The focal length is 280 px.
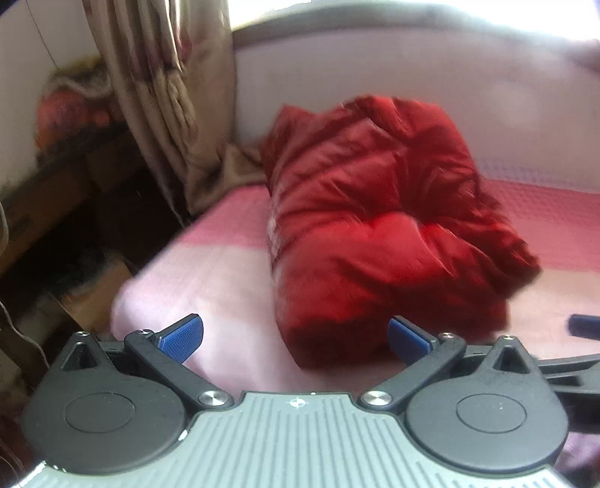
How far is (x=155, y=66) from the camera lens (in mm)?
583

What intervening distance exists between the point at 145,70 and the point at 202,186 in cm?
42.7

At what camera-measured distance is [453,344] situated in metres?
0.084

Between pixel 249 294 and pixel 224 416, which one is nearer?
pixel 224 416

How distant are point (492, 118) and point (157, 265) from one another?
0.764 metres

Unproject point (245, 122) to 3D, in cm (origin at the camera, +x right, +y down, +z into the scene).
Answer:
(-13.9, -34.0, 67.4)

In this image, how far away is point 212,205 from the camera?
25.80 inches

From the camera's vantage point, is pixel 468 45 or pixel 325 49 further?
pixel 325 49

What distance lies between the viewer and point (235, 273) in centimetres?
42.6

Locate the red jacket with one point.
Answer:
(379, 229)

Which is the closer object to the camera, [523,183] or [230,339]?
[230,339]

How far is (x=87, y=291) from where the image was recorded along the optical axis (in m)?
0.826

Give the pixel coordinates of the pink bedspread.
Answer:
(210, 270)

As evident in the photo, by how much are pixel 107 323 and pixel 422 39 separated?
4.376 ft

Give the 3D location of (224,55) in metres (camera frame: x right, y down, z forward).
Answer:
(-0.191, -0.500, 0.569)

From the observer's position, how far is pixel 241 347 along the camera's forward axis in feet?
1.028

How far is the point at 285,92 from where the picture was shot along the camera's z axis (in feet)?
1.937

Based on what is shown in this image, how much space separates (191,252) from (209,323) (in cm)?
19.4

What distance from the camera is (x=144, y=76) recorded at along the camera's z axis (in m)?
0.624
